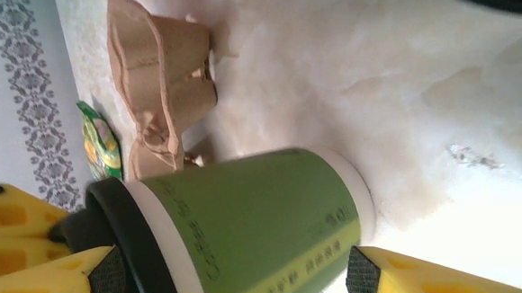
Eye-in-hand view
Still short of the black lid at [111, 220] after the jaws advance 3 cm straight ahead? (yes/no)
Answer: No
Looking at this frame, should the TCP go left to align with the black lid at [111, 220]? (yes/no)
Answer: Yes
